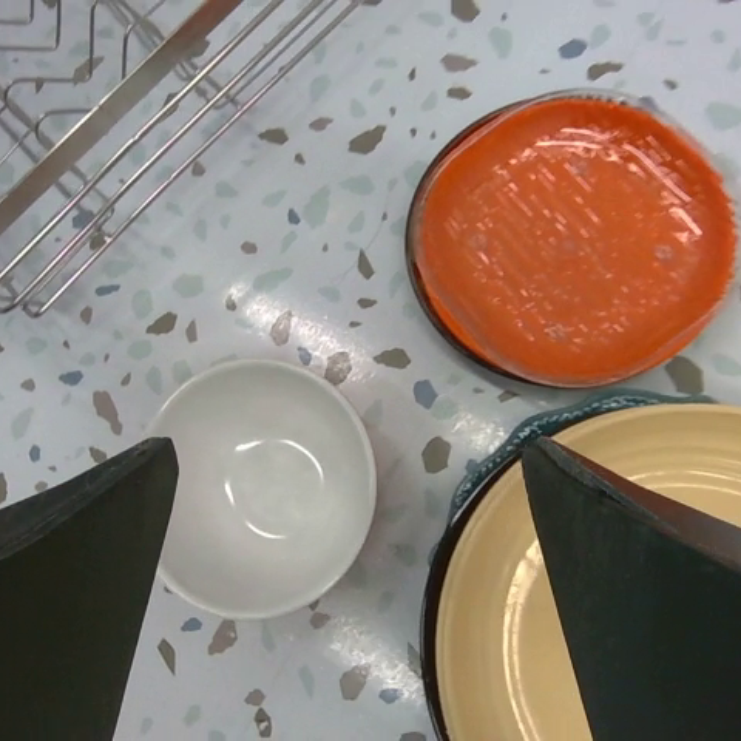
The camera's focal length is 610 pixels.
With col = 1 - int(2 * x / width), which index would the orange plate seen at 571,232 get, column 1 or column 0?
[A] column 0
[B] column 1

A

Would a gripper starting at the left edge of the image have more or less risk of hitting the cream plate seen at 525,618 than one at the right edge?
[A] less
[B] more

A

